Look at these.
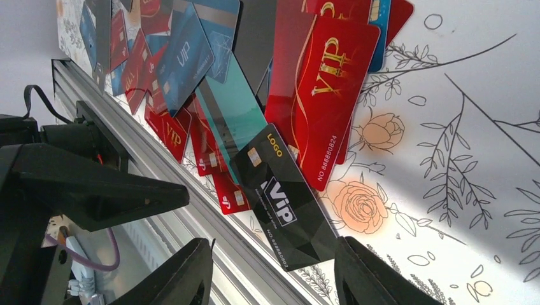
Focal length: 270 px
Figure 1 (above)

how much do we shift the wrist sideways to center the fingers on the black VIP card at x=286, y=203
right by 0.006 meters
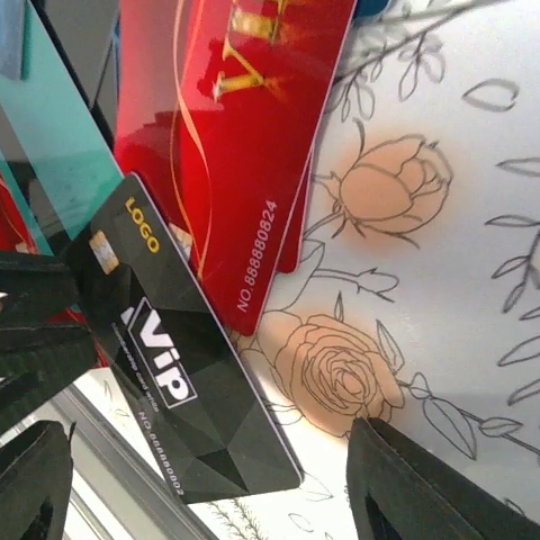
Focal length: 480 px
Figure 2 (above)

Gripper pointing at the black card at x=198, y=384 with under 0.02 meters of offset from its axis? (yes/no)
yes
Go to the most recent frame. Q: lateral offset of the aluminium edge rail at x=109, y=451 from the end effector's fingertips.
left by 0.037 meters
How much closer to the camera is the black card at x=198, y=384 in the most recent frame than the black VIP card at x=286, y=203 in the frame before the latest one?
0.043 meters
